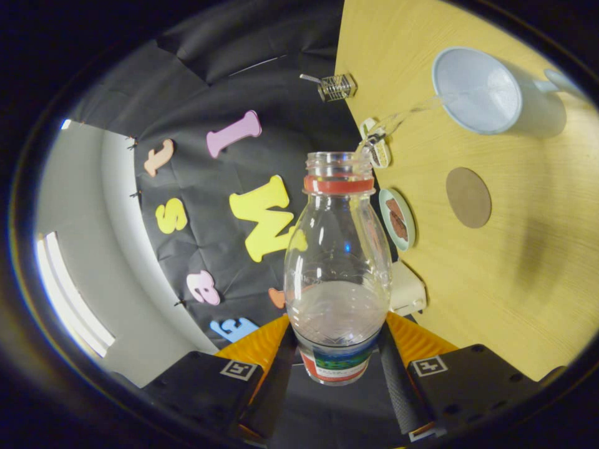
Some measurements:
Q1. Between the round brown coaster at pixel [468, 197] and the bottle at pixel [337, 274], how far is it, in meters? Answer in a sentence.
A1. The direct distance between the bottle at pixel [337, 274] and the round brown coaster at pixel [468, 197] works out to 0.267m.

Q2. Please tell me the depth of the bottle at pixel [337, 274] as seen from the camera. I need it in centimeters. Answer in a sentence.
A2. Looking through the camera, the bottle at pixel [337, 274] is about 8.6cm away.

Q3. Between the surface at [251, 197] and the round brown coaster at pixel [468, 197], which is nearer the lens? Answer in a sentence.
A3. The nearer to the camera, of the round brown coaster at pixel [468, 197] and the surface at [251, 197], is the round brown coaster at pixel [468, 197].

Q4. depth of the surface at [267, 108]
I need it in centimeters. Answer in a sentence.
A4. Along the camera's viewing axis, the surface at [267, 108] is 84.6cm out.

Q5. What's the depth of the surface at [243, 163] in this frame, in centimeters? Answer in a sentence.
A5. The surface at [243, 163] has a depth from the camera of 92.9cm.

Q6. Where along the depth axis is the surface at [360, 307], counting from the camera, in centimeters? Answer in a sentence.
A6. The distance from the camera to the surface at [360, 307] is 8.7cm.

